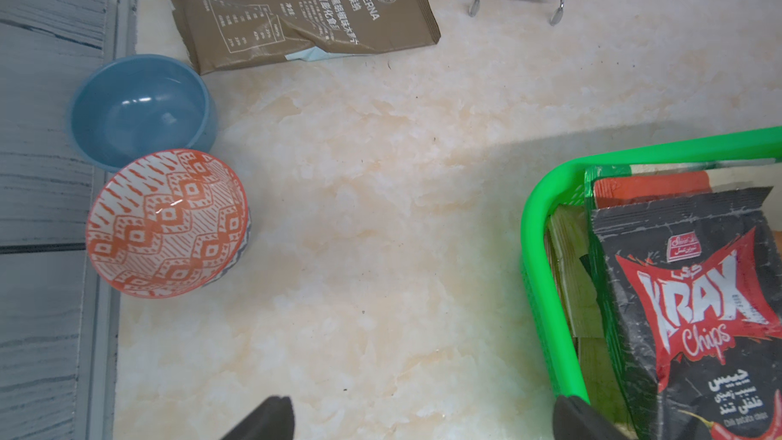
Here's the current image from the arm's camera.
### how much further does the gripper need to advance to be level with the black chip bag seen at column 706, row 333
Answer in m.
0.085 m.

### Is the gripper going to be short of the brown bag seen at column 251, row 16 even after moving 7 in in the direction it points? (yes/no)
Yes.

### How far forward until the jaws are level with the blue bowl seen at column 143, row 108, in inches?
9.8 in.

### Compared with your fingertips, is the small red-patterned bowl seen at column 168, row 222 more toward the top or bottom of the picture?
Top.

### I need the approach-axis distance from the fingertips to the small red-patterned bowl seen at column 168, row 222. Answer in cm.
17.3 cm.

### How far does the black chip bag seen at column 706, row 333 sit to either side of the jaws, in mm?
Right: 199 mm.

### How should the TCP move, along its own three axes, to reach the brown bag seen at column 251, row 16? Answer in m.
Left: 0.173 m, up: 0.148 m, forward: 0.311 m.

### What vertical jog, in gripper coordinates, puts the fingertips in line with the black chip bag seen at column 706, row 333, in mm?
Down: 53 mm.

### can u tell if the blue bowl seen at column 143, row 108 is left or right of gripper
Left.

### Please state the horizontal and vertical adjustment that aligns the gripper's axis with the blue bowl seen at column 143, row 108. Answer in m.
Left: 0.269 m, up: 0.068 m.

